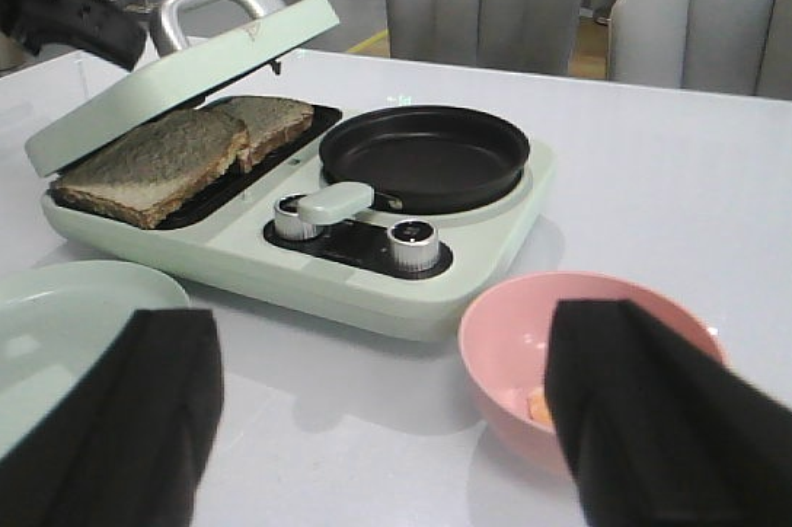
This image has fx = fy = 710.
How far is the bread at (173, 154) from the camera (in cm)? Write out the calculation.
Real span ≈ 13.5 cm
Edges: (93, 211), (230, 115)
Span in the image = √((230 − 93)² + (211 − 115)²) = 167 px
Depth = focal length × real span ÷ span in the image = 710 × 13.5 ÷ 167 = 57.4 cm
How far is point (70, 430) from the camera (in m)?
0.07
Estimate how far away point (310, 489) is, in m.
0.37
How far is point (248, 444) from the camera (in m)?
0.40
